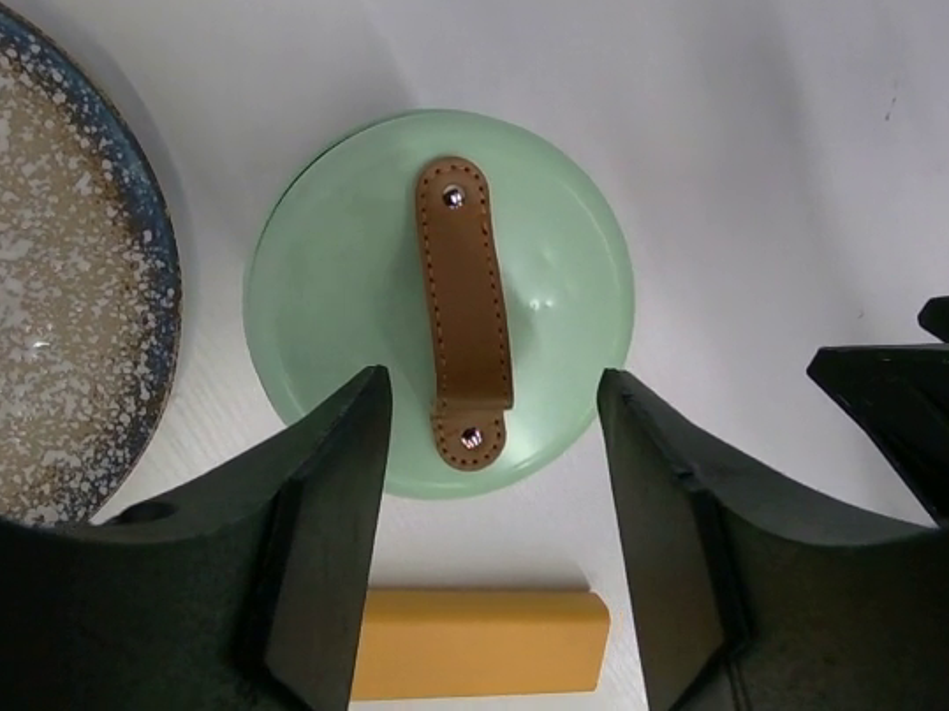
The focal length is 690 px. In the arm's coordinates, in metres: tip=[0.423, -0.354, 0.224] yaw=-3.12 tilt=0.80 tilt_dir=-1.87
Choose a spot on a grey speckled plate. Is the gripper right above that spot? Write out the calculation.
Grey speckled plate: at (62, 284)
Spot straight below the gripper: (477, 365)
Gap right in the image ≈ -0.136 m
Gap up in the image ≈ 0.005 m
Image right, in the arm's axes = (cos(yaw), sin(yaw)) = (cos(-3.12), sin(-3.12)) = (-1.000, -0.022)
Image up, in the arm's axes = (-sin(yaw), cos(yaw)) = (0.022, -1.000)
Move = gap right × image right + gap up × image up = -0.136 × (-1.000, -0.022) + 0.005 × (0.022, -1.000) = (0.136, -0.002) m
New position = tip + move = (0.423, -0.354) + (0.136, -0.002) = (0.559, -0.356) m
Distance to move = √(0.136² + (-0.002)²) = 0.136 m
Lined up (within 0.02 m)? 0.136 ≥ 0.02, so no
